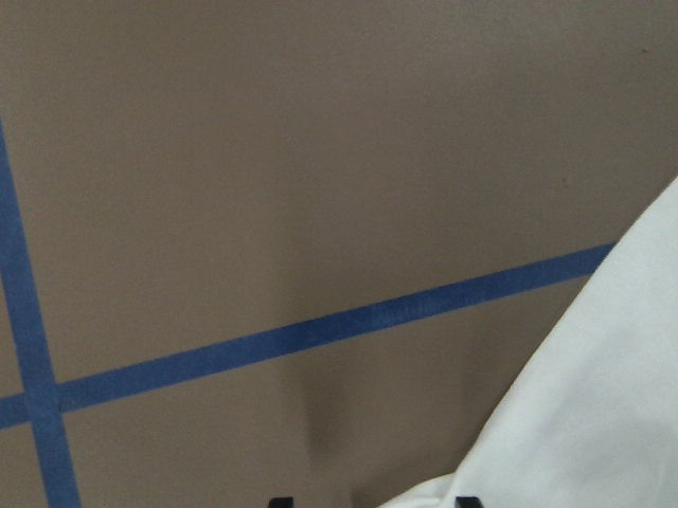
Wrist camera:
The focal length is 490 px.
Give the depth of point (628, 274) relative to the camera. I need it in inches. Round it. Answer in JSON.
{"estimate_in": 8}
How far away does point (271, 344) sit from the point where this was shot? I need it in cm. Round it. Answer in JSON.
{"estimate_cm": 18}
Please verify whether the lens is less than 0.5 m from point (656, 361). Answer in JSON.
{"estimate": true}
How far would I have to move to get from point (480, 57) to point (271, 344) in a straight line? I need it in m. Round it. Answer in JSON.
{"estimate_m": 0.14}
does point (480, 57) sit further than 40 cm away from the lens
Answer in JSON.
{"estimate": false}
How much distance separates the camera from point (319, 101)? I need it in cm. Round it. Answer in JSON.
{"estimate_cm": 19}
